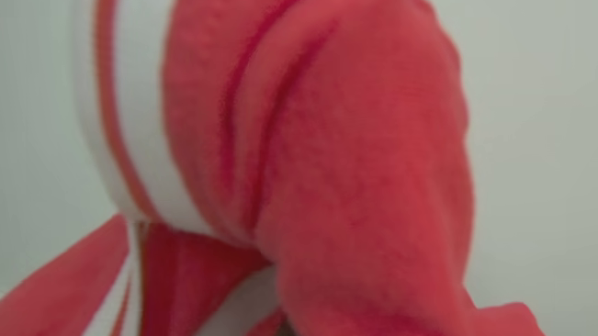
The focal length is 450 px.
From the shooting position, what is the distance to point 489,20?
1.523ft

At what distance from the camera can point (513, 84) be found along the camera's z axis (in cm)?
47.7

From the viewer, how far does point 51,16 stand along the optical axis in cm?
57.8

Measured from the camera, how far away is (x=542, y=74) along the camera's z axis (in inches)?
18.36

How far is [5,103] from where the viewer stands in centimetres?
63.0

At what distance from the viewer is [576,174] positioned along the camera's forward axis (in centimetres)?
48.8

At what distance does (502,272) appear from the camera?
547 mm

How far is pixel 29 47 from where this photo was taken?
23.53 inches
